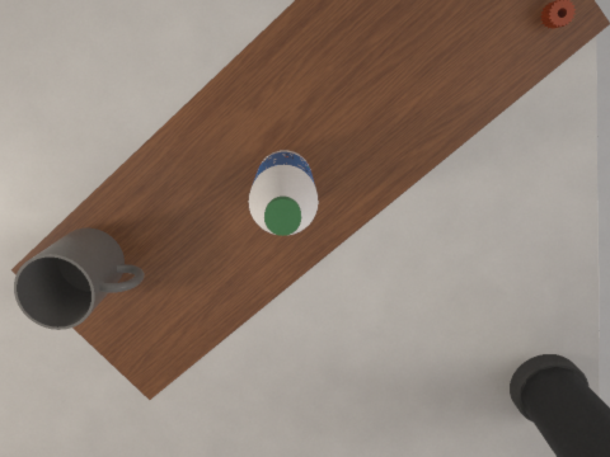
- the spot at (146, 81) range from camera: 0.57 m
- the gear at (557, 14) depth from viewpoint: 0.55 m
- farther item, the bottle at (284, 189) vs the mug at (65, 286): The mug
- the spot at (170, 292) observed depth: 0.64 m
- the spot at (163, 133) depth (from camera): 0.59 m
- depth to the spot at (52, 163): 0.59 m
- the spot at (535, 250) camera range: 0.64 m
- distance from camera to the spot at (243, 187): 0.60 m
